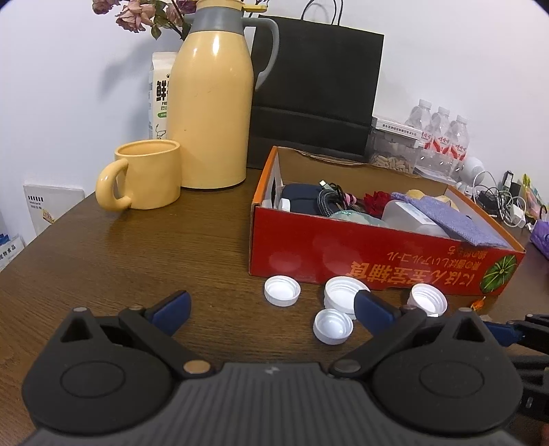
true distance the cardboard box at (309, 248) to the small cap at (283, 290) ... 41 millimeters
distance camera to the white bottle cap at (332, 327) ... 176 millimeters
the yellow mug vs the small cap at (283, 290) farther ... the yellow mug
width of the small cap at (283, 290) ... 30 millimeters
camera range to the cardboard box at (309, 248) ... 205 millimeters
